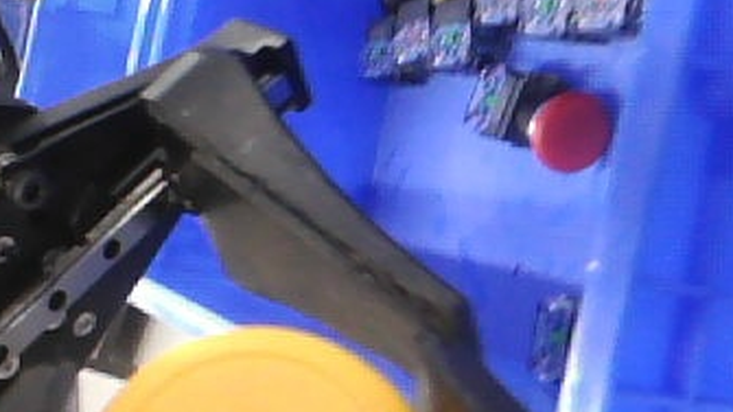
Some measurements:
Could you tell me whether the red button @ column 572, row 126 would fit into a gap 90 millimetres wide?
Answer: yes
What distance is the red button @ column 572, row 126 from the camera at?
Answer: about 491 millimetres
